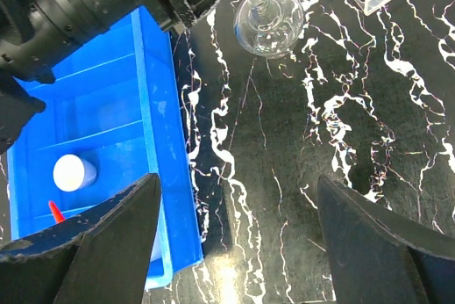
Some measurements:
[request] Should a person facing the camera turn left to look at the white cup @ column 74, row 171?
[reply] no
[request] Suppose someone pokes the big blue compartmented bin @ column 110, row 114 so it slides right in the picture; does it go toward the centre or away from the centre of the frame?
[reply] toward the centre
